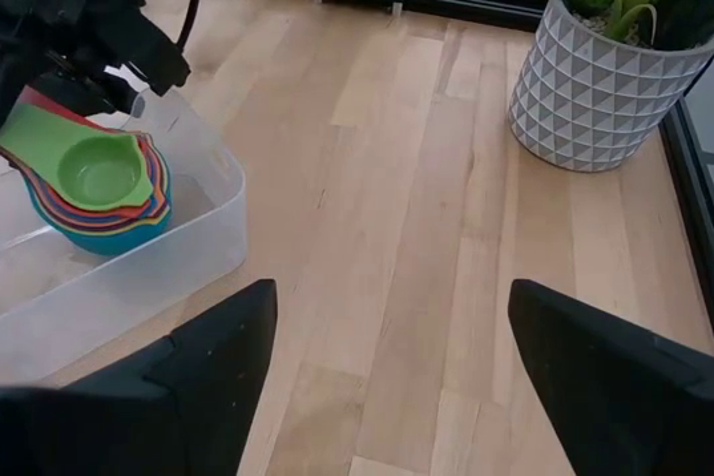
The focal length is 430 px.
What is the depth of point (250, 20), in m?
0.542
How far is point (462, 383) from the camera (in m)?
0.286
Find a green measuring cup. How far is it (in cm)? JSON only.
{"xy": [89, 161], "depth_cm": 28.8}
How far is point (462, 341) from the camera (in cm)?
30.4
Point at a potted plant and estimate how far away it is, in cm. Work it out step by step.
Location: (624, 49)
Endpoints: (537, 38), (681, 95)
Size in the image = √((681 - 537)² + (95 - 38)²) = 155 px
Real size ≈ 12.4 cm
Distance = focal length · real size / size in the image = 430 · 12.4 / 155 = 34.4 cm
